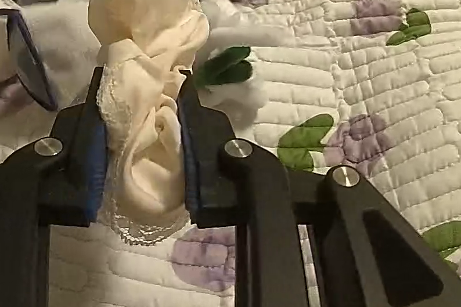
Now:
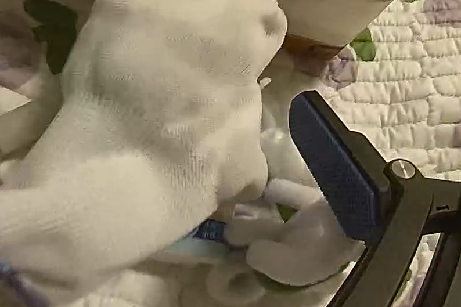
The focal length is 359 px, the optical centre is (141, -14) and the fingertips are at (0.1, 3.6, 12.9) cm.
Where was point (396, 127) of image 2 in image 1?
[298, 24]
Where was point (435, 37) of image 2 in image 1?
out of view
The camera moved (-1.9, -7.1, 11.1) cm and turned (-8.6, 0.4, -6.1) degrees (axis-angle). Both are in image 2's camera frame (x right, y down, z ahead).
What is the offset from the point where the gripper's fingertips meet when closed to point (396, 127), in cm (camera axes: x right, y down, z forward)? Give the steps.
Match in image 1: (298, 24)
Lens distortion: too large to triangulate
Estimated depth ≈ 14.4 cm
Right of the camera ≈ 13.5 cm
Down from the camera ≈ 7.5 cm
From the fingertips = (right, down, depth) − fingertips = (13.5, 7.5, 14.4) − (0.1, 3.6, 12.9) = (13.4, 3.9, 1.5) cm
Between the fingers? no
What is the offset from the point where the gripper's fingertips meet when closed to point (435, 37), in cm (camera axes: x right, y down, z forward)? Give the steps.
Match in image 1: out of view, so can't triangulate
Estimated depth ≈ 17.2 cm
Right of the camera ≈ 19.0 cm
Down from the camera ≈ 3.3 cm
From the fingertips = (right, down, depth) − fingertips = (19.0, 3.3, 17.2) − (0.1, 3.6, 12.9) = (18.9, -0.3, 4.3) cm
Between the fingers? no
